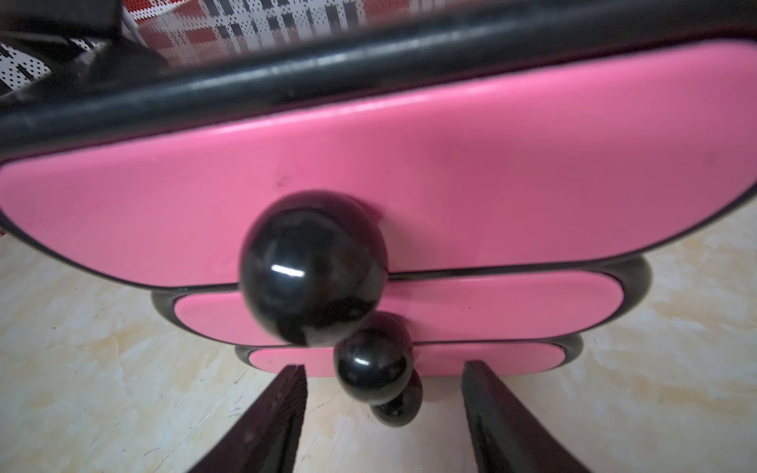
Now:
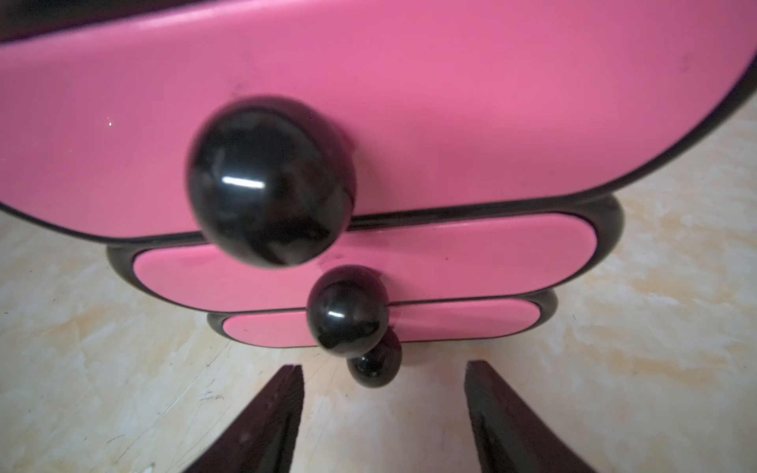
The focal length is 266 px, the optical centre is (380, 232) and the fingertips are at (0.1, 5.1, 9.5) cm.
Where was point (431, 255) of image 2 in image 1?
[454, 304]
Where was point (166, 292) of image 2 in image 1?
[201, 329]
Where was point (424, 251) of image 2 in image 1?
[447, 300]
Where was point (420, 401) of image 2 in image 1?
[441, 423]
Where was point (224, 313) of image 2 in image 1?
[251, 347]
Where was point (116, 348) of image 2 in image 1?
[152, 363]
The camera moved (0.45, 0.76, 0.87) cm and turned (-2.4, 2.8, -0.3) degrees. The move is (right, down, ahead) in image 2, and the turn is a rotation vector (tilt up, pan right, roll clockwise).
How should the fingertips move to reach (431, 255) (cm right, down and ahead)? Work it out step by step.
Match in image 1: (454, 304)
Lens distortion: small, but non-square pixels can throw off triangulation
Depth ≈ 8.6 cm
Right of the camera = (x - centre x) × depth / focal length = (431 - 380) × 8.6 / 266 = 1.6 cm
Down from the camera = (y - centre y) × depth / focal length = (255 - 232) × 8.6 / 266 = 0.7 cm
Offset = (right, down, depth) - fingertips = (1.6, 0.7, 8.6) - (0.1, 5.1, 9.5) = (1.5, -4.4, -0.9) cm
Would the fingertips close on that exact spot? no
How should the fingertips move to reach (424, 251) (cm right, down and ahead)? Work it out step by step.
Match in image 1: (447, 300)
Lens distortion: small, but non-square pixels can throw off triangulation
Depth ≈ 8.4 cm
Right of the camera = (x - centre x) × depth / focal length = (424 - 380) × 8.4 / 266 = 1.4 cm
Down from the camera = (y - centre y) × depth / focal length = (251 - 232) × 8.4 / 266 = 0.6 cm
Offset = (right, down, depth) - fingertips = (1.4, 0.6, 8.4) - (0.1, 5.1, 9.5) = (1.3, -4.5, -1.1) cm
Would the fingertips close on that exact spot? no
